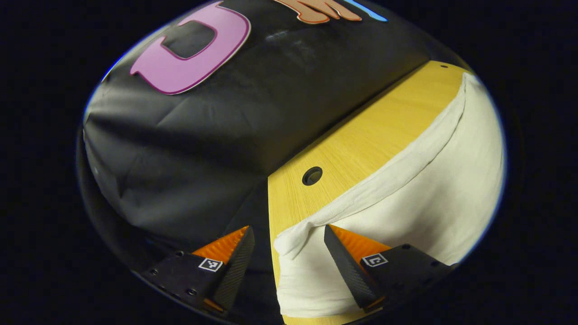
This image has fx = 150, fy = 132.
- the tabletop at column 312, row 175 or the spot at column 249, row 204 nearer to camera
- the tabletop at column 312, row 175
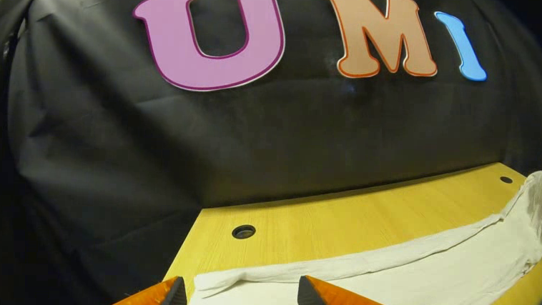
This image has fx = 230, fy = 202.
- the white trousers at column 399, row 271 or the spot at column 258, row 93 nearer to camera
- the white trousers at column 399, row 271
